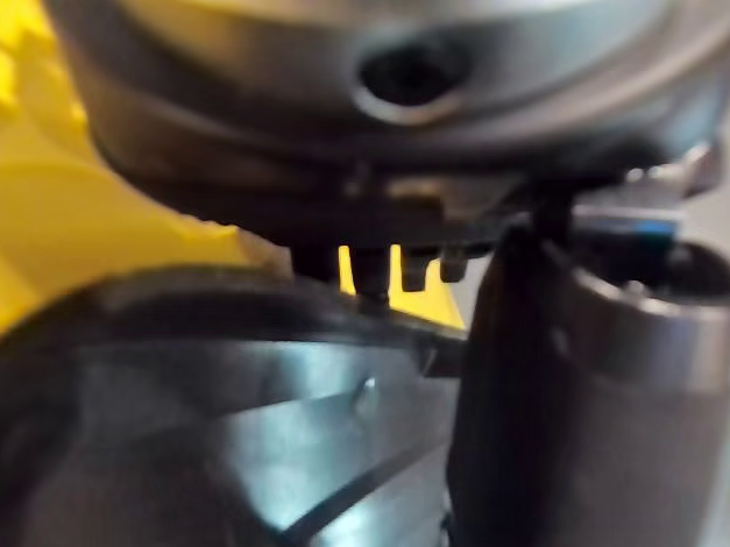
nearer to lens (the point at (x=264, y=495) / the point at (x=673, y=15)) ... The point at (x=673, y=15).
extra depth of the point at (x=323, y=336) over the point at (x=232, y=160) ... 0.026 m.
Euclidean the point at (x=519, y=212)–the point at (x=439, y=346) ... 0.054 m.
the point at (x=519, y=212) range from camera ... 0.061 m.
